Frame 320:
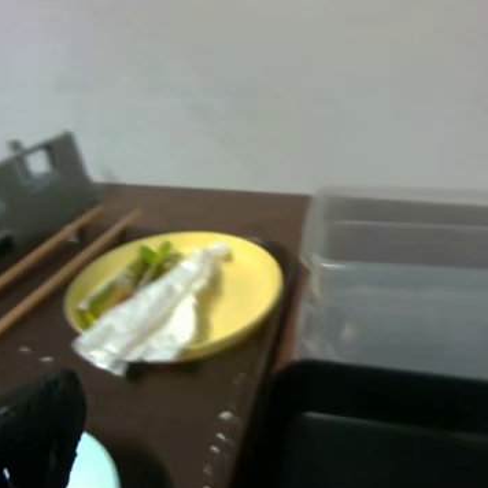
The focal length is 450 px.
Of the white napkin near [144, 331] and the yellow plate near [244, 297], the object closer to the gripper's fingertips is the white napkin.
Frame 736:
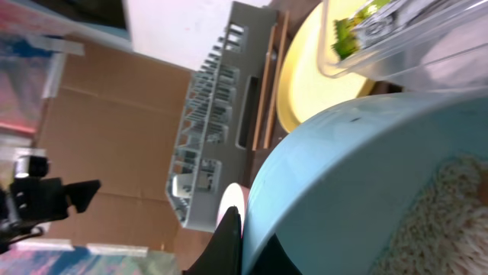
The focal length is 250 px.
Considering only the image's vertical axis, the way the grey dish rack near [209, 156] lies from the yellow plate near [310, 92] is down.
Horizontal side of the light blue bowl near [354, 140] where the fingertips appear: left
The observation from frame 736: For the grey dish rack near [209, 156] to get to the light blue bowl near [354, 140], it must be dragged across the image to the right.
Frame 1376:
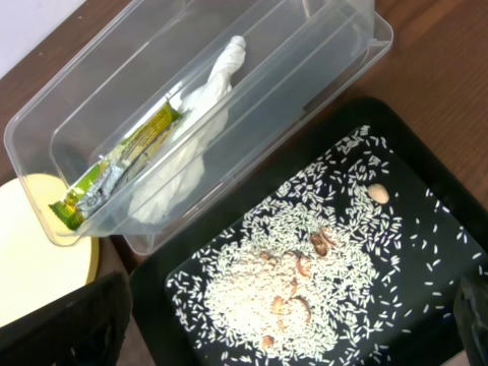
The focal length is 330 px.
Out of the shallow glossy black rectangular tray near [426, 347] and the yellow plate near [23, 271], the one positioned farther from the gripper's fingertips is the yellow plate.
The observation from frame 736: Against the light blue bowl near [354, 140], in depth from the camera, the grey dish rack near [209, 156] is farther.
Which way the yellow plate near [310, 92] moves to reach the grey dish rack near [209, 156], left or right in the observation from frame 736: left.
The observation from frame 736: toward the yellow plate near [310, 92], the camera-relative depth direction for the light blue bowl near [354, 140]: farther
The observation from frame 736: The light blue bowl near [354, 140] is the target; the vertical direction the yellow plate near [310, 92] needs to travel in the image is down.
